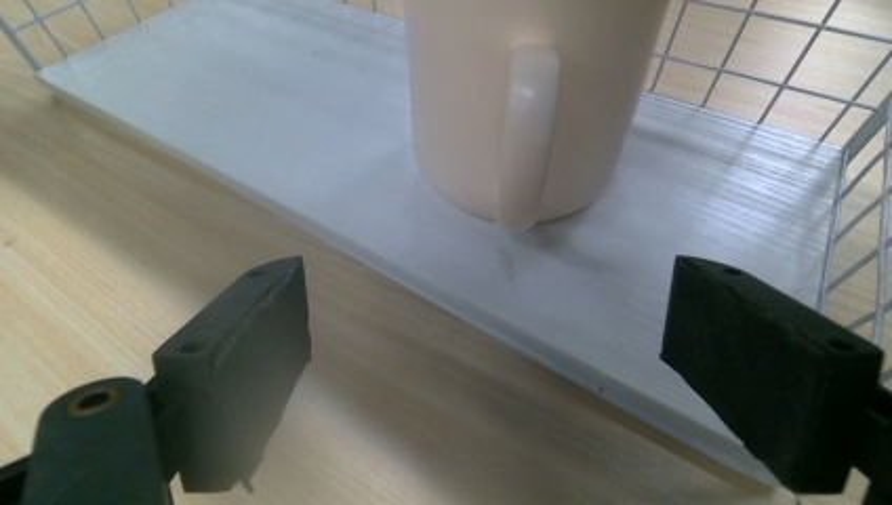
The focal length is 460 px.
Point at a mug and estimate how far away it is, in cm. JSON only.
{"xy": [474, 108], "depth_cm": 14.1}
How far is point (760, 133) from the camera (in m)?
0.21
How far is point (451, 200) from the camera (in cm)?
18.2
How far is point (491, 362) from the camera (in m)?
0.16
